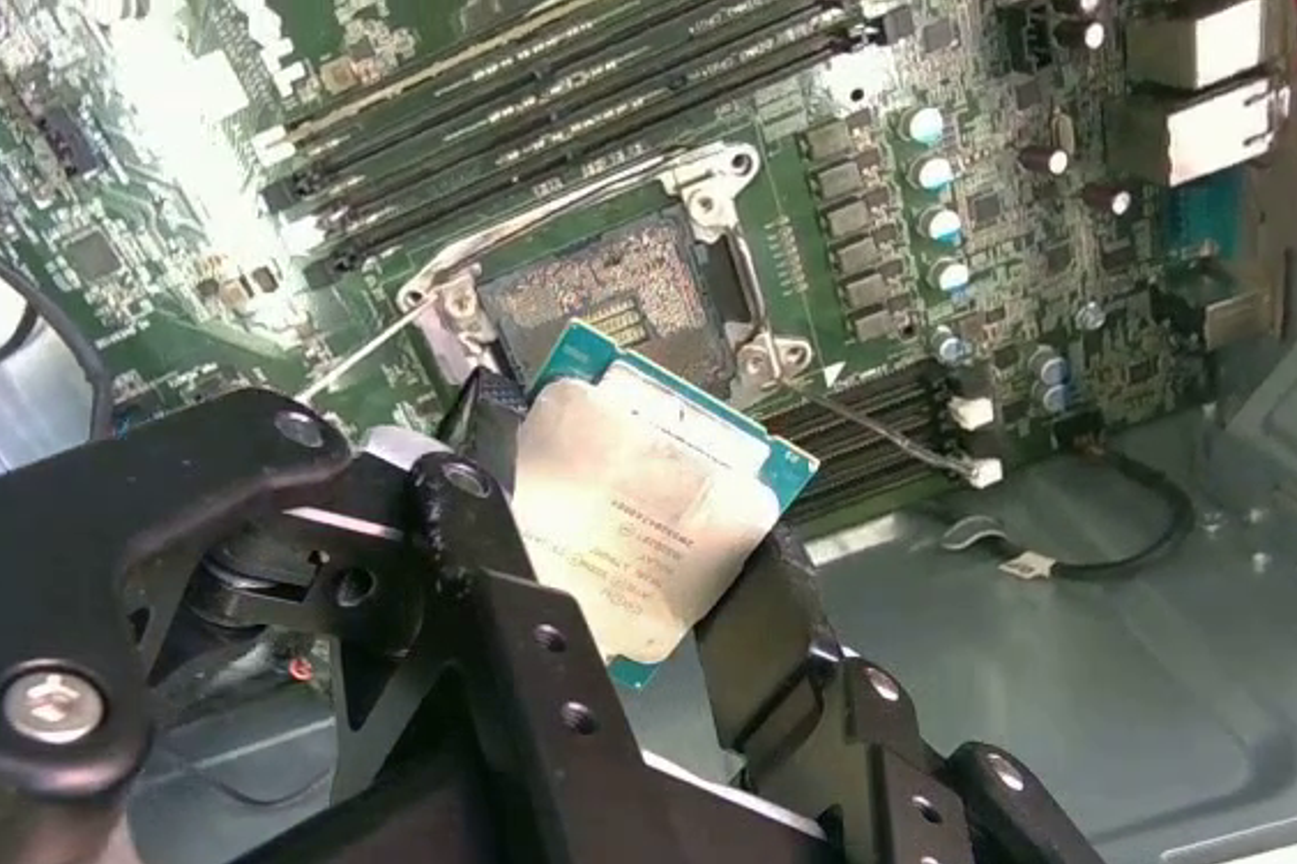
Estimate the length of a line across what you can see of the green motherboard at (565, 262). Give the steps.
True span ≈ 32.9 cm
Endpoints: (21, 262), (1261, 262)
Span in the image = 1261 - 21 = 1240 px
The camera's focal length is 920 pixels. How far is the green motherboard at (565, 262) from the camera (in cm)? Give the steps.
Depth = focal length · true span / span in the image = 920 · 32.9 / 1240 = 24.4 cm
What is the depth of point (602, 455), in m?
0.141
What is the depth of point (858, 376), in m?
0.269
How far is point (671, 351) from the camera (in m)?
0.260
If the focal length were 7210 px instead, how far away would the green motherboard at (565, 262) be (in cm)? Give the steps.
Depth = focal length · true span / span in the image = 7210 · 32.9 / 1240 = 191.3 cm
